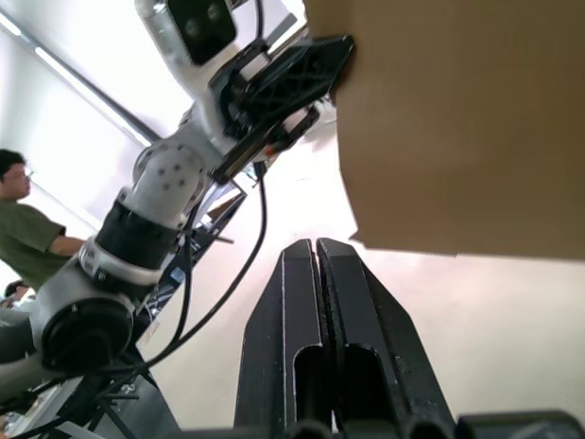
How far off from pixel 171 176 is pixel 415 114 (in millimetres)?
180

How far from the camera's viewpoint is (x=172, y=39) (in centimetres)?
20.4

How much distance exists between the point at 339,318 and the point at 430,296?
0.229m

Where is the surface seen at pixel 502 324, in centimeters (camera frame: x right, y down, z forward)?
(12.4, 6.2, 22.2)

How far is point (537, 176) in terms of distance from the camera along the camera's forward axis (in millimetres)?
157

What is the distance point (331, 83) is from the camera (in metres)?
0.177

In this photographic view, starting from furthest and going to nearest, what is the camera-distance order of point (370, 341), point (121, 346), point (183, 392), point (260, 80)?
point (183, 392), point (121, 346), point (260, 80), point (370, 341)

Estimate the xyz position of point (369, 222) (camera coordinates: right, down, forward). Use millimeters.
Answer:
(42, 2, 205)

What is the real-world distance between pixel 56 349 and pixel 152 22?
0.225 m

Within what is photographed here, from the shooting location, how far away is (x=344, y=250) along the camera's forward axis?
8.6cm

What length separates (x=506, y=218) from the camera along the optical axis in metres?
0.171

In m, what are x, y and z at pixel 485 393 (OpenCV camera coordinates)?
(0.104, 0.094, 0.202)

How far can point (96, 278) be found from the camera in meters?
0.275

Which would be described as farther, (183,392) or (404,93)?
(183,392)

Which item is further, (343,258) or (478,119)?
(478,119)

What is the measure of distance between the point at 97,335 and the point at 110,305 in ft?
0.076

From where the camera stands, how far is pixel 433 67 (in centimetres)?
15.5

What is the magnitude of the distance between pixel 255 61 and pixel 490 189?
0.454ft

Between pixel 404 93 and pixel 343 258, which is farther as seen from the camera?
pixel 404 93

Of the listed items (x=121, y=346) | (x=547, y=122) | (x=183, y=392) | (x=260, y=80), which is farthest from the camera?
(x=183, y=392)

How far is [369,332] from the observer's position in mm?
64

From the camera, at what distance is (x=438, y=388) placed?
0.059 m
